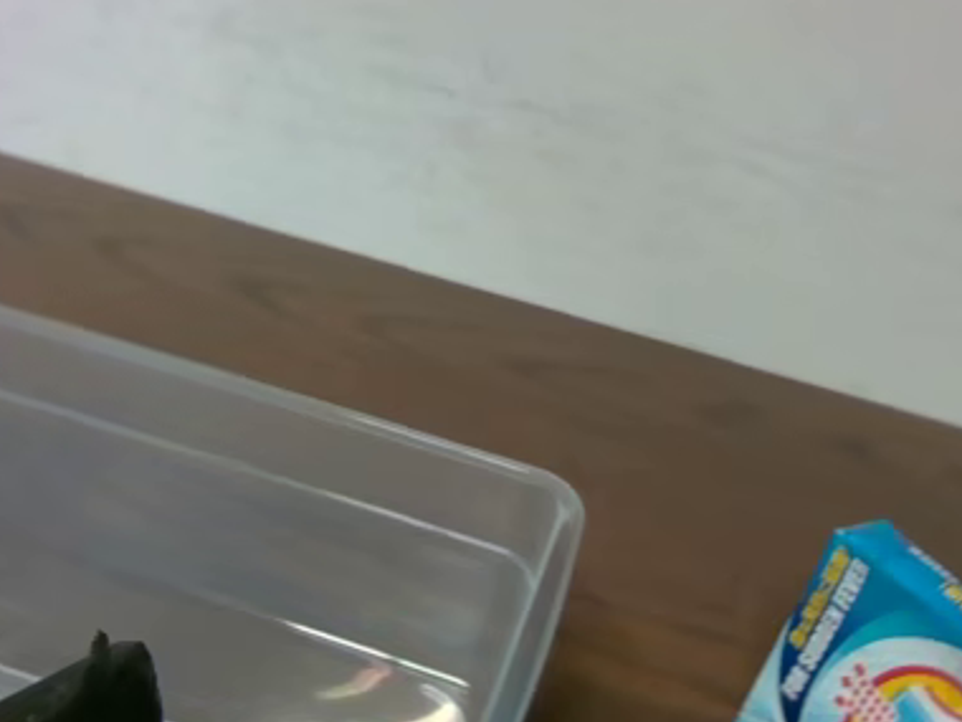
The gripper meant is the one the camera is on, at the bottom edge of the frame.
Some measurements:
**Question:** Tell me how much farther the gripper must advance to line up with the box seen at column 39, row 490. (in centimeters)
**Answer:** Roughly 19.0cm ahead of the tips.

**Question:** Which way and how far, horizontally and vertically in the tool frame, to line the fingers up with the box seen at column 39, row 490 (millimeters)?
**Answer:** Go 195mm left and 80mm down.

